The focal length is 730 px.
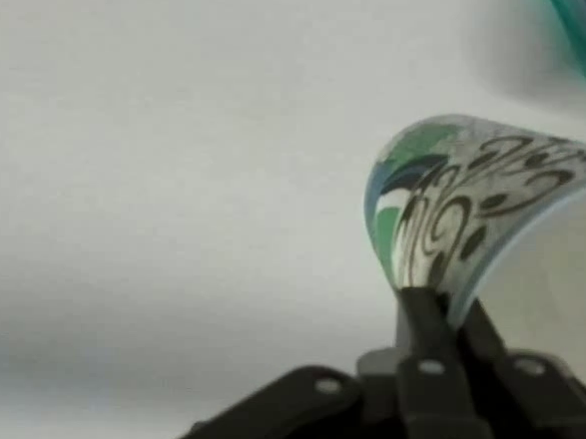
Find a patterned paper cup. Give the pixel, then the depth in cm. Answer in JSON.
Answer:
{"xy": [496, 191], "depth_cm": 16.4}

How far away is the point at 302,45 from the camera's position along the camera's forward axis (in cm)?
30.5

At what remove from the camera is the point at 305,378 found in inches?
4.72

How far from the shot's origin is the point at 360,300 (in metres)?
0.34

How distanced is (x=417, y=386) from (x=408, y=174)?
99mm

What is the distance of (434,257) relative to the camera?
0.17 meters

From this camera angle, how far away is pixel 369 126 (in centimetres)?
31.9

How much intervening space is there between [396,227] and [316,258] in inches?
5.07

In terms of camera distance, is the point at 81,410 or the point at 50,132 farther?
the point at 81,410

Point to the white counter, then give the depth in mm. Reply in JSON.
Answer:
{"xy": [107, 201], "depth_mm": 299}

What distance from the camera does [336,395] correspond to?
4.53 inches

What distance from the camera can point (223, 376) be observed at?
0.33m

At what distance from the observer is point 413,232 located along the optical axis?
0.19 m

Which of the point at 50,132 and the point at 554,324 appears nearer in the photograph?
the point at 554,324

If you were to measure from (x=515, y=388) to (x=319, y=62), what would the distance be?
0.21 metres

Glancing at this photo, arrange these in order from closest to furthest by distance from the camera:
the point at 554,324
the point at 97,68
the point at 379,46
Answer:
the point at 554,324 → the point at 97,68 → the point at 379,46

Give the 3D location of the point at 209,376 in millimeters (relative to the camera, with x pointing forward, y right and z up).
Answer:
(326, -38, -71)

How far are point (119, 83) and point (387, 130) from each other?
0.11 metres

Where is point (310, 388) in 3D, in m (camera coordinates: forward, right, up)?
(0.117, 0.003, -0.027)
